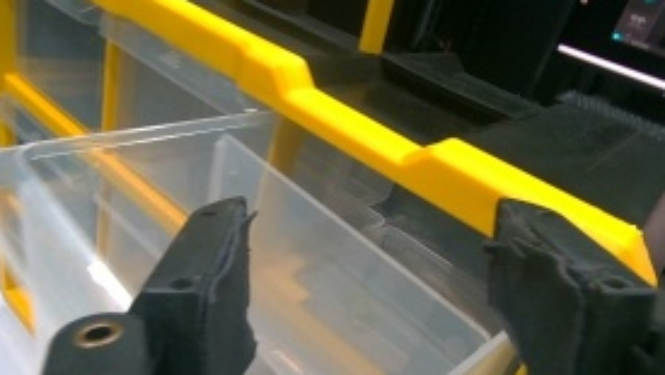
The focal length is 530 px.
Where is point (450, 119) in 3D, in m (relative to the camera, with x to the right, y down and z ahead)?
(0.049, -0.028, 0.218)

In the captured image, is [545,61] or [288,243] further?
[545,61]

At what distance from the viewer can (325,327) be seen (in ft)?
0.591

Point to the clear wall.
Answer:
(347, 313)

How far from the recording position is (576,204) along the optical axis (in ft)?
0.485

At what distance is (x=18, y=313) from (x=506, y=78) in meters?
1.530

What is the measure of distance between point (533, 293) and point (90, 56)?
285 mm

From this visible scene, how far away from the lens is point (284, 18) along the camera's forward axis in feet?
0.869

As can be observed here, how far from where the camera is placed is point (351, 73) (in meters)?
0.225

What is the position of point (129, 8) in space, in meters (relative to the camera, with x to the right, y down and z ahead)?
(-0.094, -0.082, 0.242)

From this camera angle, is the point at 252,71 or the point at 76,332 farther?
the point at 252,71

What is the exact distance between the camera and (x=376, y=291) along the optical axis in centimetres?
16.2

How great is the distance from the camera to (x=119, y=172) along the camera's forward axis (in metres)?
0.167

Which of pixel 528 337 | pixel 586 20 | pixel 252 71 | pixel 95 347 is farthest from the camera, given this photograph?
pixel 586 20

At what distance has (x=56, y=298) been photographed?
144mm

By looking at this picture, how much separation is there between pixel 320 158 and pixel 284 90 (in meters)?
0.031

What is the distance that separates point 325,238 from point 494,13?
168.0cm

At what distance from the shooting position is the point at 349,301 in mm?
170
